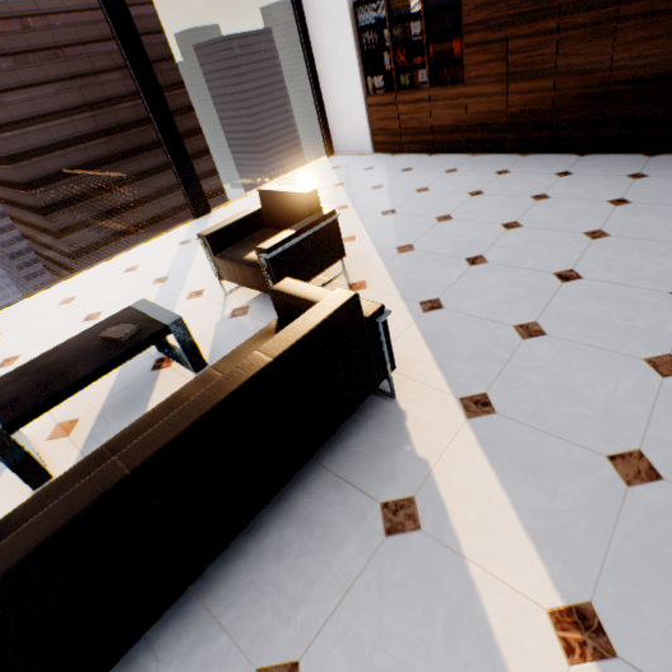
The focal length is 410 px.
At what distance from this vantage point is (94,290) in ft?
15.8

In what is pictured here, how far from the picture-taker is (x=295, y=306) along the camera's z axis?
2413mm

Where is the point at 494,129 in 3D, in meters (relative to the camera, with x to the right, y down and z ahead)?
(2.26, -2.94, 5.53)

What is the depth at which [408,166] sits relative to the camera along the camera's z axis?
616cm

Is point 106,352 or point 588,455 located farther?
point 106,352

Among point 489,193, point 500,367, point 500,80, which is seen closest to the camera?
point 500,367

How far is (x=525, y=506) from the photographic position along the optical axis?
5.69 ft

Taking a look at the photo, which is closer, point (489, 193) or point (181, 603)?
point (181, 603)

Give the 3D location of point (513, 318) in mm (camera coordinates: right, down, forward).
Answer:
(1235, -127, 2737)

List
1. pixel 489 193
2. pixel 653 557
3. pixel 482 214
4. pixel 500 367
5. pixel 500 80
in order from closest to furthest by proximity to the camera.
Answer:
pixel 653 557 → pixel 500 367 → pixel 482 214 → pixel 489 193 → pixel 500 80

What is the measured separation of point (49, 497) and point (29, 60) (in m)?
63.6

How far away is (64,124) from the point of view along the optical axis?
50.4 metres

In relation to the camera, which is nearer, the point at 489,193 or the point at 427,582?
the point at 427,582

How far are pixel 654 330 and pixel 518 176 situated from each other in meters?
3.19

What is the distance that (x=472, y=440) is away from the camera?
2.06 meters

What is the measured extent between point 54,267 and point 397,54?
253ft

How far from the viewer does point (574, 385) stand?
2.17 meters

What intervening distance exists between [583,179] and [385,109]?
3.52 metres

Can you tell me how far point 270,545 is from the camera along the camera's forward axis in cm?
190

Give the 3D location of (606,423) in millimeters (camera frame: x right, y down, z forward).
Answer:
(1341, 432, 1941)

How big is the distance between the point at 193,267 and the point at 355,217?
77.6 inches

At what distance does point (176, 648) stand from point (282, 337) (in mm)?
1258

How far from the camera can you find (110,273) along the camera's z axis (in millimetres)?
5150
